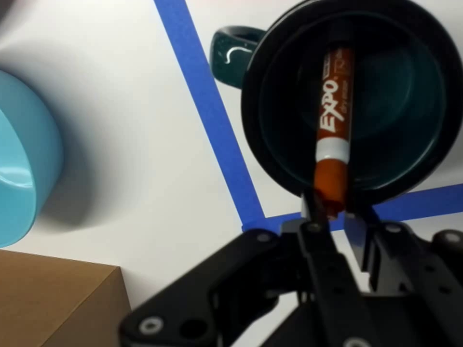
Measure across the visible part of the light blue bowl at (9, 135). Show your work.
Physical size ≈ 14.6 cm
Edge pixels: (9, 74), (9, 244)
Size in the image = 244 - 74 = 170 px
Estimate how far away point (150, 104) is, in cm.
29.3
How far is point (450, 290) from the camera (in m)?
0.088
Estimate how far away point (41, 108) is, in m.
0.305
